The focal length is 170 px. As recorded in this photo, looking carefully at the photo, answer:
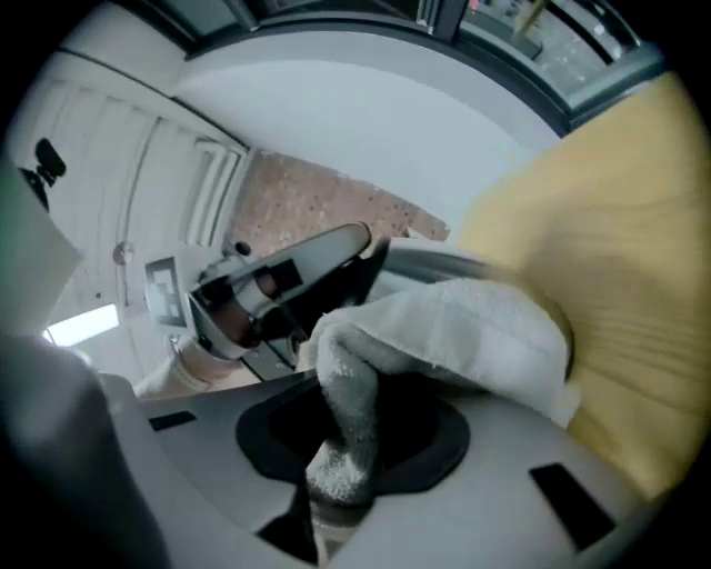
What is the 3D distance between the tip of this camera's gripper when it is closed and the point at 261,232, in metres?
1.832

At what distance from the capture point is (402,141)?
2.096 feet

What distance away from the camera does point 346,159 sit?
1077 mm

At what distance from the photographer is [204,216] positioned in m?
1.221

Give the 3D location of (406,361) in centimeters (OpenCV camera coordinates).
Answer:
(2.8, 4.3, 8.8)

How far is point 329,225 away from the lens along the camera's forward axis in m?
1.486

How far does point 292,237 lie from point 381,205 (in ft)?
2.918

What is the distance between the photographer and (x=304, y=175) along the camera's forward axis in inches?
55.02

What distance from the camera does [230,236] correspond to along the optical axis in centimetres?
158.0

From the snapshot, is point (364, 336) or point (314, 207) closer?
point (364, 336)

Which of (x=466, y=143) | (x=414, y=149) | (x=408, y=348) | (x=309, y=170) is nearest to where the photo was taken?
(x=408, y=348)

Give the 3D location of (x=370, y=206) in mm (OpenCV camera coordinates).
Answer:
(132, -713, 1422)

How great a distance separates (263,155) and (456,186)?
6.016 feet

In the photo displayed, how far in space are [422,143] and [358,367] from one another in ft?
2.934

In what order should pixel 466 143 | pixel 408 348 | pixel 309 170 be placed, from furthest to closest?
1. pixel 309 170
2. pixel 466 143
3. pixel 408 348

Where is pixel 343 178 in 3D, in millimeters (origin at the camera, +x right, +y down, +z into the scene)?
(-110, -980, 1381)

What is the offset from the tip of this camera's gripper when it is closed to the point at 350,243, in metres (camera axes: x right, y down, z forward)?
(0.003, -0.081, 0.003)

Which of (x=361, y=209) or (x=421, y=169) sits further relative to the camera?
(x=361, y=209)

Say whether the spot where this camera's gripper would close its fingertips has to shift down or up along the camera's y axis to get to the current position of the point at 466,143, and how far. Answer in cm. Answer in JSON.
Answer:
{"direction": "up", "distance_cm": 59.2}

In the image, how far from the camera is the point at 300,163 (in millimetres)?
1375

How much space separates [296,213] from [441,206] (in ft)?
4.195

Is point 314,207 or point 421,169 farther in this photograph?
point 314,207

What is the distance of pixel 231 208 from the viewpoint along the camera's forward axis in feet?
4.902

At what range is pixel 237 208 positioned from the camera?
4.967 feet

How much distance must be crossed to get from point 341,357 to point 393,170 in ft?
3.957

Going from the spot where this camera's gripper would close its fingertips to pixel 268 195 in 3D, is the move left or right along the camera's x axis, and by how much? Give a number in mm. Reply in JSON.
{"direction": "left", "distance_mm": 878}

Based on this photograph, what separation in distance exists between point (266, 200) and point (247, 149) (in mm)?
653
